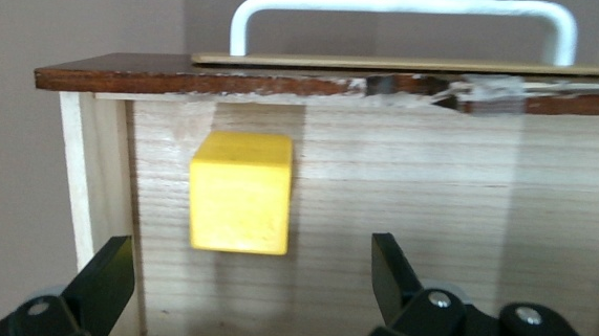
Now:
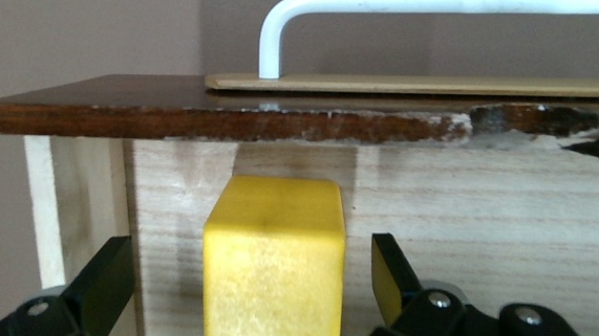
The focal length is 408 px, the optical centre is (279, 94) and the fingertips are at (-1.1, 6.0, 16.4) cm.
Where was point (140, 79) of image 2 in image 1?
[139, 56]
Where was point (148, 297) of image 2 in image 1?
[144, 228]
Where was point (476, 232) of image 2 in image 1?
[393, 174]
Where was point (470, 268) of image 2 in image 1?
[389, 201]
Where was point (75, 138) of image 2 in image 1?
[96, 98]
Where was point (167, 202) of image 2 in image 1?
[160, 152]
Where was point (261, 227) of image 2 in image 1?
[231, 161]
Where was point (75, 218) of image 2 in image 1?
[94, 157]
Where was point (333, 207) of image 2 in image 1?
[284, 150]
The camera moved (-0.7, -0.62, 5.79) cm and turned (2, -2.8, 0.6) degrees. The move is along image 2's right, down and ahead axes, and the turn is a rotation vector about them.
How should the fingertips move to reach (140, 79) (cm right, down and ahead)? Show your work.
Match in image 1: (139, 56)
Lens distortion: small
Without the rotation = (139, 56) rotated by (-2, 2.8, -0.6) degrees = (161, 72)
Shift in x = 161 - 140 = 21 px
Pixels from centre = 161 - 279 = -118 px
Depth = (focal length × move right - pixels from centre × move ahead) / shift = (408 × (-0.7) - (-118) × 5.79) / 21 = (-285.6 - (-683.22)) / 21 = 397.62 / 21 = 18.9 cm
Right of the camera = (x - centre x) × depth / focal length = (140 - 279) × 18.9 / 408 = -6.4 cm
Down from the camera = (y - centre y) × depth / focal length = (79 - 94) × 18.9 / 408 = -0.7 cm
Offset = (right, down, depth) - fingertips = (-6.4, -0.7, 18.9) - (-1.1, 6.0, 16.4) = (-5.3, -6.7, 2.5) cm
Between the fingers? no
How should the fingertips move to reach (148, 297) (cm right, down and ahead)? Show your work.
Match in image 1: (144, 228)
Lens distortion: small
Without the rotation = (144, 228) rotated by (-2, 2.8, -0.6) degrees = (166, 243)
Shift in y = 243 - 297 = -54 px
Pixels from centre = 243 - 94 = 149 px
Depth = (focal length × move down - pixels from centre × move ahead) / shift = (408 × (-0.62) - 149 × 5.79) / (-54) = (-252.96 - 862.71) / (-54) = -1115.67 / (-54) = 20.7 cm
Right of the camera ≈ -6.7 cm
Down from the camera ≈ 10.5 cm
Offset = (right, down, depth) - fingertips = (-6.7, 10.5, 20.7) - (-1.1, 6.0, 16.4) = (-5.6, 4.5, 4.3) cm
Between the fingers? no
